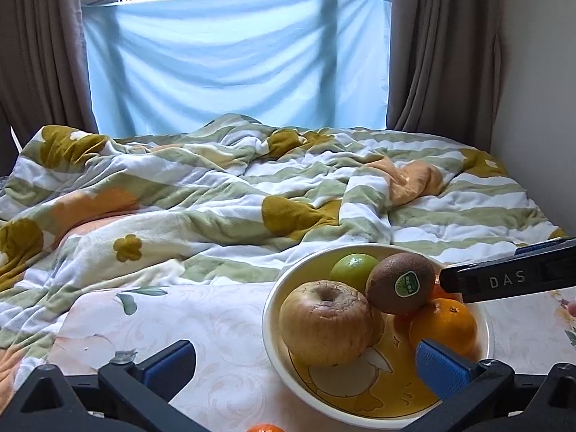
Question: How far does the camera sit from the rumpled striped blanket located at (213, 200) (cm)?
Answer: Roughly 76.5 cm from the viewpoint.

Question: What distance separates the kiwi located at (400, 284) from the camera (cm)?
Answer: 24.5 cm or so.

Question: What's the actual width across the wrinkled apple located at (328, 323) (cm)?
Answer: I'd say 7.0 cm.

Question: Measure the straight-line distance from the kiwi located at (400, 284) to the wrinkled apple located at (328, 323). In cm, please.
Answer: I'd say 6.0 cm.

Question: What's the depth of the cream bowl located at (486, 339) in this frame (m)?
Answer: Close to 0.255 m.

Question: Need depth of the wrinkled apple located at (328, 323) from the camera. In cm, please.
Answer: Roughly 23.3 cm from the viewpoint.

